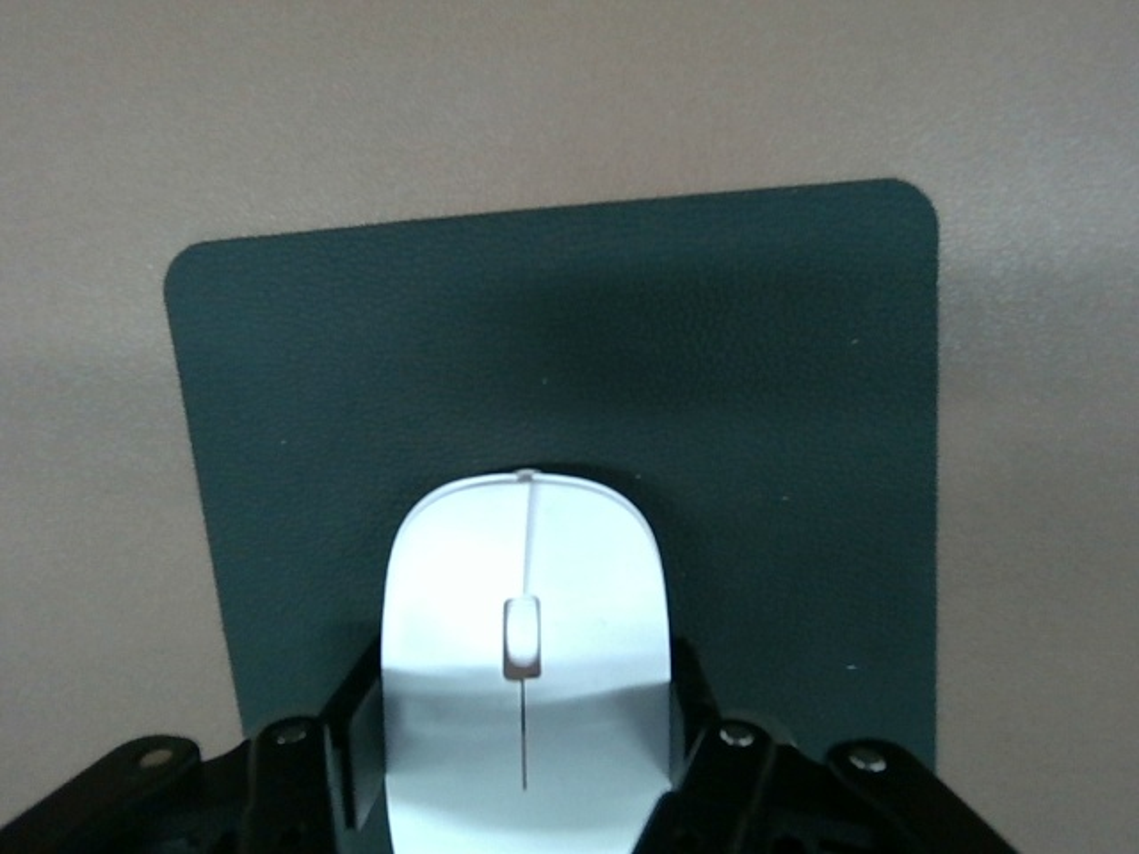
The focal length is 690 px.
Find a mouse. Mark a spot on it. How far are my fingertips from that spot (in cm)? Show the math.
Where the fingertips would meet: pixel (531, 695), depth ≈ 16.4 cm
Mouse: pixel (527, 666), depth ≈ 12.7 cm
Ahead = object depth - fingertip depth = 12.7 - 16.4 = -3.7 cm
Right of the fingertips ≈ 0.2 cm
Down from the fingertips ≈ -1.9 cm
Straight-line distance = √(ahead² + right² + down²) = √((-3.7)² + 0.2² + (-1.9)²) = 4.2 cm
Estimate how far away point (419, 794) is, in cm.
13.2
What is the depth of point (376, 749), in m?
0.13
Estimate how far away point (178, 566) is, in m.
0.16
